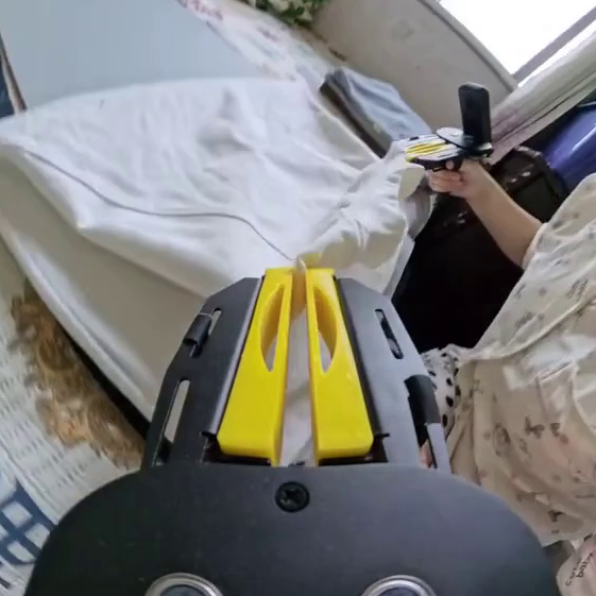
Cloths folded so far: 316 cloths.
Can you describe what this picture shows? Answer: A gripper with yellow fingers points at a large white cloth, while a person in patterned clothes holds a similar device on the right.
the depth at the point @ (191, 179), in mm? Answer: Measured from the camera, the point @ (191, 179) is 314 mm away.
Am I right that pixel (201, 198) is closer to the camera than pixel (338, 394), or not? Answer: nope
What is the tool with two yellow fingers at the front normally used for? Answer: Gripping and holding things
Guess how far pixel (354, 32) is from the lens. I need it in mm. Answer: The depth of pixel (354, 32) is 1450 mm.
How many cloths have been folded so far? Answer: So far, 316 cloths have been folded.
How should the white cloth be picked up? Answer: Pinch an edge and lift gently
